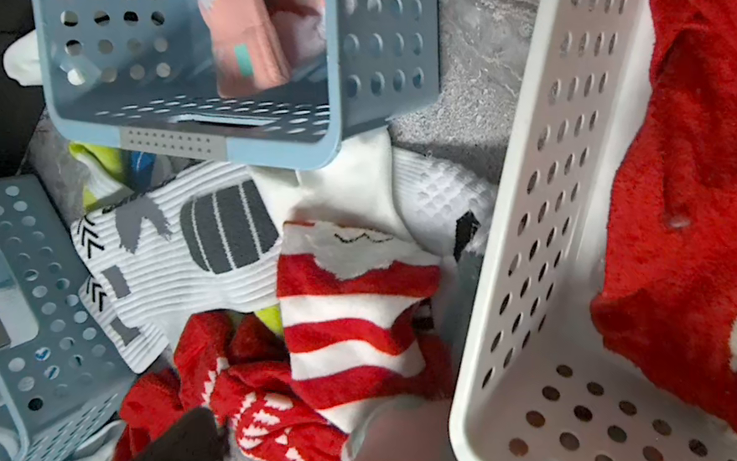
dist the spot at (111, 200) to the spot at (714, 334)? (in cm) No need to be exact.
38

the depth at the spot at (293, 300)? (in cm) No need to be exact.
30

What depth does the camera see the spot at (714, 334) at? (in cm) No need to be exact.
21

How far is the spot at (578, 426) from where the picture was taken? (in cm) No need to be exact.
23

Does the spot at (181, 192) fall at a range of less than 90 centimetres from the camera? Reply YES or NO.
YES

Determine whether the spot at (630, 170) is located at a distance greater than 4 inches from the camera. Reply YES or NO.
YES

